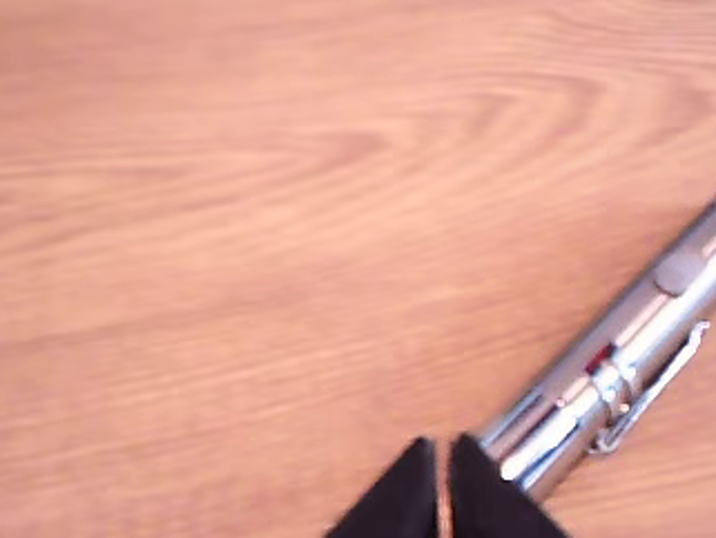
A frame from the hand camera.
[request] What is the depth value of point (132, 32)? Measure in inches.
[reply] Roughly 11.8in from the viewpoint.
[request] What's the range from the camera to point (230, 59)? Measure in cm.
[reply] About 28.9cm.
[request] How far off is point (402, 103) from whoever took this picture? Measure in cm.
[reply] Depth: 27.2cm.
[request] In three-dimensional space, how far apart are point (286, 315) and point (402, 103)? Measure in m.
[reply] Estimated: 0.079m.
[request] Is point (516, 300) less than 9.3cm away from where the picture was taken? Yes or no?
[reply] No.
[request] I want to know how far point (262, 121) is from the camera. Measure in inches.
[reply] It's 10.6in away.
